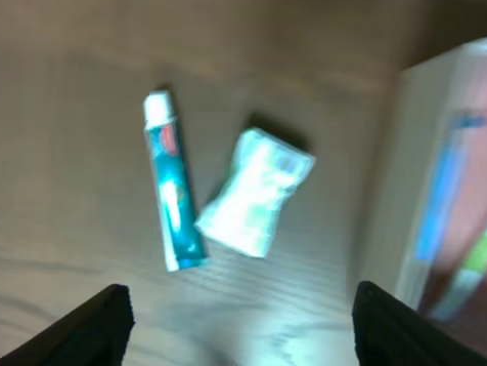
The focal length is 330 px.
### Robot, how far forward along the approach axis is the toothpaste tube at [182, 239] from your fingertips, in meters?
Approximately 0.155 m

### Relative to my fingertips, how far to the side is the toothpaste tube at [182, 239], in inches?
Left: 1.6 in

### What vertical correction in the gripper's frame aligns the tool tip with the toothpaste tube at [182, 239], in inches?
Down: 3.6 in

